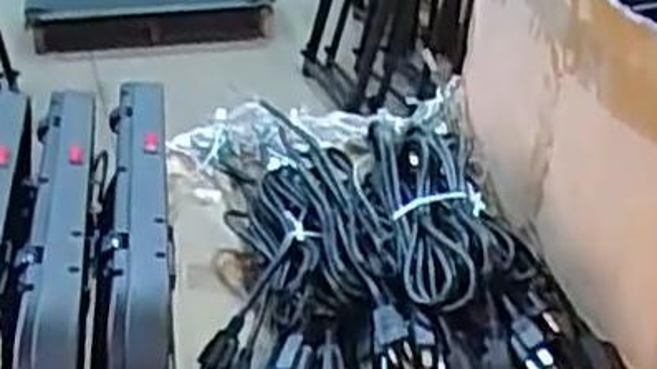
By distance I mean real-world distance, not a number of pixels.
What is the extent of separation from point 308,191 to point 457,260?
207 millimetres

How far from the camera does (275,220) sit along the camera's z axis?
1.01m

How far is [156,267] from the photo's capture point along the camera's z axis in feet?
2.60

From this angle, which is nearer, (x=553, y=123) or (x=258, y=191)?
(x=553, y=123)

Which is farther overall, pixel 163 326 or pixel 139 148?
pixel 139 148

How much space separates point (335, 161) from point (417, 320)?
28.0 centimetres

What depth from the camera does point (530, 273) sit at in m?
0.88

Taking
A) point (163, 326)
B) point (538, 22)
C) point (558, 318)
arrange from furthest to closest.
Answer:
point (538, 22), point (558, 318), point (163, 326)

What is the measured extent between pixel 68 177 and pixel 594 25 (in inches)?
18.26

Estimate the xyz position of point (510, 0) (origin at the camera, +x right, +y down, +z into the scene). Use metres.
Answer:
(0.181, -0.183, 1.051)

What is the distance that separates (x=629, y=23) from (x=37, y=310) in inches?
18.70

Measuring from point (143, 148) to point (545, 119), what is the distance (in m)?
0.36

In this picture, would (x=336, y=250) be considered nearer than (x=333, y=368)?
No

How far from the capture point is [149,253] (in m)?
0.80

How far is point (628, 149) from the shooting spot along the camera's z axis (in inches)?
32.85

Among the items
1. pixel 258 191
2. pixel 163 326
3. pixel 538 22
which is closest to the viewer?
pixel 163 326

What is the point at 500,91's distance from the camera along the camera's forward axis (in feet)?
3.72

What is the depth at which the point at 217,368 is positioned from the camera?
2.808 ft

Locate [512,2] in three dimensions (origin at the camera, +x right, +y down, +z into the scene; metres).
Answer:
(0.182, -0.181, 1.047)

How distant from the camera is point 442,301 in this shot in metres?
0.83

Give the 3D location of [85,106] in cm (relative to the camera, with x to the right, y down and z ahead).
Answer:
(-23.3, -7.5, 100.6)

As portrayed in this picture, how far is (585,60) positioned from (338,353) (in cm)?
31.1

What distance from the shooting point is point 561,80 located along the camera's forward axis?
913 millimetres
